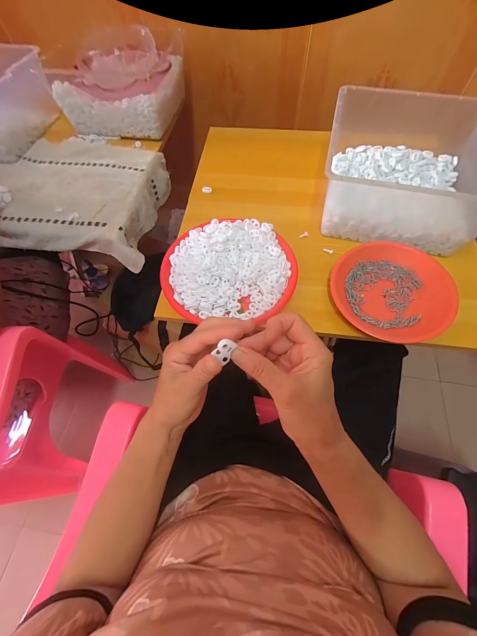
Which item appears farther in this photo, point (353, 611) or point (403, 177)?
point (403, 177)

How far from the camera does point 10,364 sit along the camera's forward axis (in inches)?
17.35

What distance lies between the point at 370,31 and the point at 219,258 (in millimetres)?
706

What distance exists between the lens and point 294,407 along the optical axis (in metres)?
0.23

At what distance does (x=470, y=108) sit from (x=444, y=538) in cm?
71.1

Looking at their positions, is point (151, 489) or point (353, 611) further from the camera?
point (151, 489)

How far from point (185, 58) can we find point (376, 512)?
105.4 centimetres

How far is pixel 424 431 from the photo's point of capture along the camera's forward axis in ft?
2.69

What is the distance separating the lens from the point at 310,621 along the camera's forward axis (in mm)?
204

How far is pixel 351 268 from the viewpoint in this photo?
1.603ft

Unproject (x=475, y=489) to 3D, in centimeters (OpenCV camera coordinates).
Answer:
(43.4, 31.4, 48.9)

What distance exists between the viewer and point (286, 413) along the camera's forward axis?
0.756 feet

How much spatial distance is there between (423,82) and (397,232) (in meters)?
0.53

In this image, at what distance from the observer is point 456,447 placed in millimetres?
772

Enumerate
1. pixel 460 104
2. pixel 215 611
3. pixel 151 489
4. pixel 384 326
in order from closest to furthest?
pixel 215 611 → pixel 151 489 → pixel 384 326 → pixel 460 104

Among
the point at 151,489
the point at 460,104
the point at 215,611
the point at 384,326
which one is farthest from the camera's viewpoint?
the point at 460,104

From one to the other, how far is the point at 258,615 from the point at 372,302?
42.3cm

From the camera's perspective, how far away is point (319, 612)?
214 mm

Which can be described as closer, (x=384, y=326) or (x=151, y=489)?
(x=151, y=489)

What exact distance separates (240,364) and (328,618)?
8.17 inches

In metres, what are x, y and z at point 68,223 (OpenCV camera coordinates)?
(-0.355, -0.196, 0.558)

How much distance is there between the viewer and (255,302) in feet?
1.54

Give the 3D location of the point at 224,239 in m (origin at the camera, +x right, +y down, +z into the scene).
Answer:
(-0.025, -0.144, 0.489)
